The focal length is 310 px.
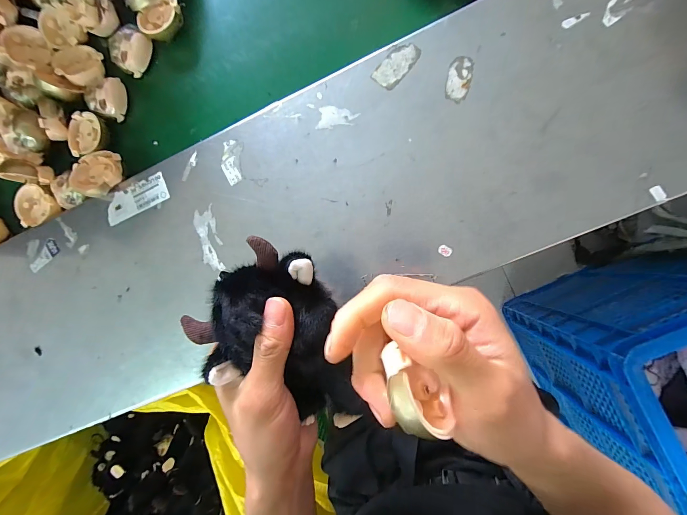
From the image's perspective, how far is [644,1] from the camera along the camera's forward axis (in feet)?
0.903

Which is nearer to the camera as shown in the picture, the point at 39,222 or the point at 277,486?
the point at 277,486

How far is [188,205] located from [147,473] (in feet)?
2.137

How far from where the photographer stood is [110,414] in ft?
1.163

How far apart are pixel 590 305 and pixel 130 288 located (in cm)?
83.1

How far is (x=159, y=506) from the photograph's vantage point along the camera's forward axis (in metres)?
0.606

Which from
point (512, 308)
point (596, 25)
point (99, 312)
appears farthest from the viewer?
point (512, 308)

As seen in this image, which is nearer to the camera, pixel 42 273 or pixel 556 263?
pixel 42 273

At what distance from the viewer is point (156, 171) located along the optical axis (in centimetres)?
34.6

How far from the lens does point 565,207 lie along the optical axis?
0.940ft

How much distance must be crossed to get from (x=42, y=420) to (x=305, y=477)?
0.363 meters

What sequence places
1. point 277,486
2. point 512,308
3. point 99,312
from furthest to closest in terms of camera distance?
point 512,308 > point 99,312 > point 277,486

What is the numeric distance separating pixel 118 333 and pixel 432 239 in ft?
1.164

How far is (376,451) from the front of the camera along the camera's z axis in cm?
37.2

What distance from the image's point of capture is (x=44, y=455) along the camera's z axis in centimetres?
64.9

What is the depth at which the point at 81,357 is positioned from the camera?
0.362 meters

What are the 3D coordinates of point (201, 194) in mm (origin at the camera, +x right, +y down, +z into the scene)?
(-152, -67, 338)

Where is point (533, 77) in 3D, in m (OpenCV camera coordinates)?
(0.176, -0.166, 0.291)

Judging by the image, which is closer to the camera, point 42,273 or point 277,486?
point 277,486

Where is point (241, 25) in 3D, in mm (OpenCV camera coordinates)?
(-117, -266, 361)

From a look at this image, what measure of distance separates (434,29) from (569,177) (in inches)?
7.46

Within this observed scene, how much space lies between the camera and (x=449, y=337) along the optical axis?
0.435 feet

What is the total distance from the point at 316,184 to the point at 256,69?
6.27 inches
